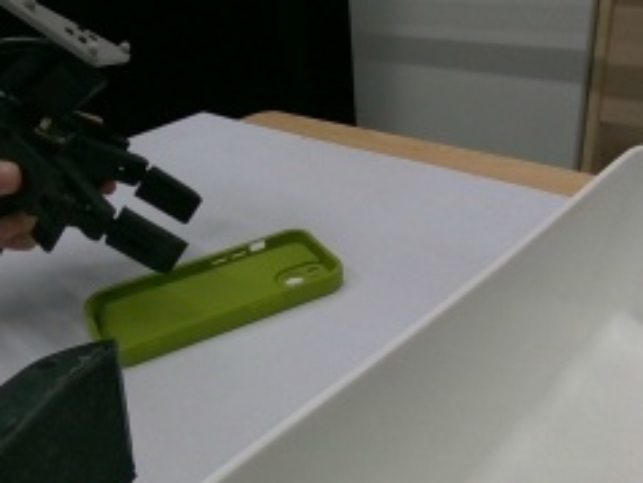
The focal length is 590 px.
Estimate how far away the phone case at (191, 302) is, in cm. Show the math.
True size ≈ 15.4 cm
Opposite edges: (92, 335), (333, 255)
Size in pixels = √((333 - 92)² + (335 - 255)²) = 254 px
Depth = focal length · true size / size in pixels = 590 · 15.4 / 254 = 35.8 cm
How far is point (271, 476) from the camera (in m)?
0.140
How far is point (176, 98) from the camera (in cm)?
132.0
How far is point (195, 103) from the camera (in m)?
1.362
